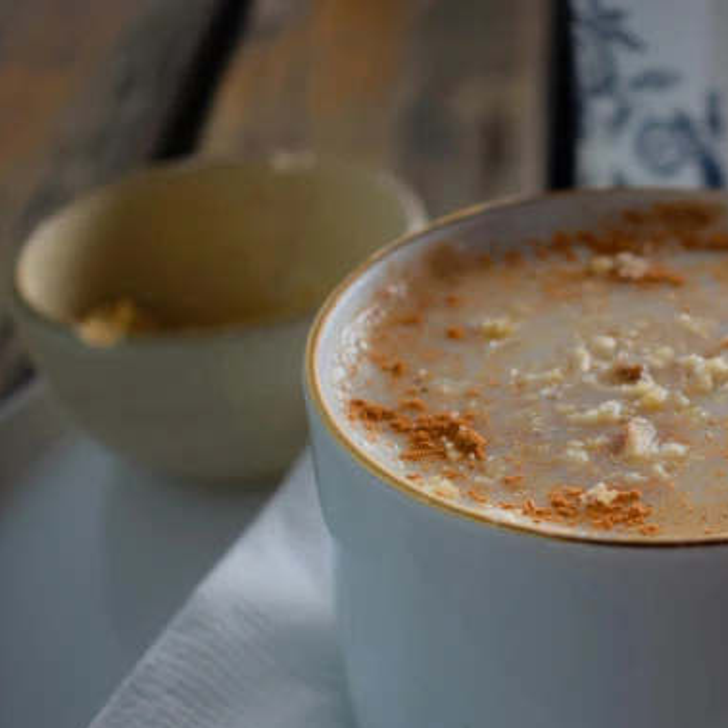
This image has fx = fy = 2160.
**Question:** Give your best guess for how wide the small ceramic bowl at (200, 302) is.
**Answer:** around 7.0 centimetres

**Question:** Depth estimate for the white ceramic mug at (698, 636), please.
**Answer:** around 24.9 centimetres

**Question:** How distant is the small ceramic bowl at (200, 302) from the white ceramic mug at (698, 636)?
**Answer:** around 18.4 centimetres

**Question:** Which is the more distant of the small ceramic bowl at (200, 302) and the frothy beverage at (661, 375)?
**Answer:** the small ceramic bowl

